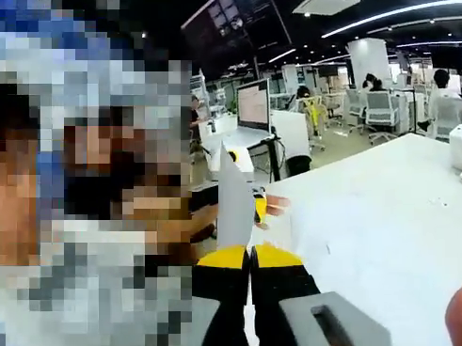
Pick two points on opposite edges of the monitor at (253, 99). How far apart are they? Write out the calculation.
Physical span ~ 22.2 cm
Edges: (253, 82), (253, 128)
Span in the image = 128 - 82 = 46 px
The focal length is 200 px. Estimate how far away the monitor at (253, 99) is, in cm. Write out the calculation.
Distance from the camera = focal length * physical span / span in the image = 200 * 22.2 / 46 = 96.5 cm
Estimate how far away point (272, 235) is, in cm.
46.7
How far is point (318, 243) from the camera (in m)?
0.403
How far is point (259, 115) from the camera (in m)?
0.887
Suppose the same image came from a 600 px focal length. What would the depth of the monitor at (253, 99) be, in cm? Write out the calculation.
Distance from the camera = focal length * physical span / span in the image = 600 * 22.2 / 46 = 289.6 cm
